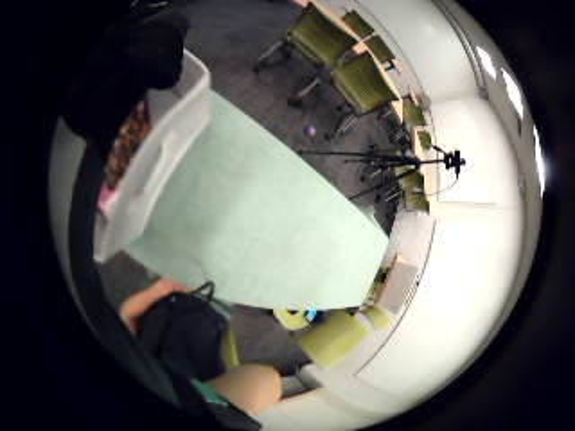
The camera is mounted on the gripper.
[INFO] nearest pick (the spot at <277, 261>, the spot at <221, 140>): spot at <221, 140>
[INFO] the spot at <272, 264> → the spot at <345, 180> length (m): 1.667
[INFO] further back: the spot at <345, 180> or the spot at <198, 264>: spot at <345, 180>
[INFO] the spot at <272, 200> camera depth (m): 0.362
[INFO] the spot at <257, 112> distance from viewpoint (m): 1.056
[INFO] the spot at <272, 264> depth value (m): 0.378
